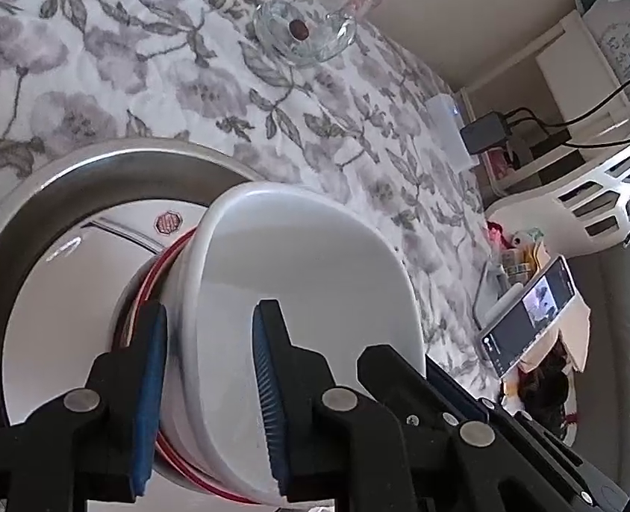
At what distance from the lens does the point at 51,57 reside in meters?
0.25

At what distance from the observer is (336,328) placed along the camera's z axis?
0.18m

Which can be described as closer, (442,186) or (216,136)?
(216,136)

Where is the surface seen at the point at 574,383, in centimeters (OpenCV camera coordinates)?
(54.7, 27.1, 81.3)

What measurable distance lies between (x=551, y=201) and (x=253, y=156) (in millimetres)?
513

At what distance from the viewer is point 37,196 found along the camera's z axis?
17.7cm

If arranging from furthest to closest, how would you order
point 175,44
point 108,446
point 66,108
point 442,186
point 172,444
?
point 442,186 > point 175,44 > point 66,108 > point 172,444 > point 108,446

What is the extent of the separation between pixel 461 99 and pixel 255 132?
54.9cm

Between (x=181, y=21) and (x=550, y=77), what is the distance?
0.61m

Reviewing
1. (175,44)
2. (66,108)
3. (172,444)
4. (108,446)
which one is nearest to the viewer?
(108,446)

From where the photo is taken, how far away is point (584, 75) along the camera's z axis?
0.60m

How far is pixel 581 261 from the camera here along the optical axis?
34.42 inches

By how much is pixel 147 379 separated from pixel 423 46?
757 mm

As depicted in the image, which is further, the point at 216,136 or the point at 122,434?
the point at 216,136

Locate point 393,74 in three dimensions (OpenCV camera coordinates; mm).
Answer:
(117, -246, 598)

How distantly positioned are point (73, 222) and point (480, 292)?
1.658 ft

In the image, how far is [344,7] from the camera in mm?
373

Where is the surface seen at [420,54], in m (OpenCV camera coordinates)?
(0.196, -0.334, 0.723)

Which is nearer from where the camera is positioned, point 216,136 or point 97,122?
point 97,122

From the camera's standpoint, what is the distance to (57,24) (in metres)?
0.26

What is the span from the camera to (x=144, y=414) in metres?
0.07

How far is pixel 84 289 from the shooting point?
0.19 m

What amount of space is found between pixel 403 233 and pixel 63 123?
344mm
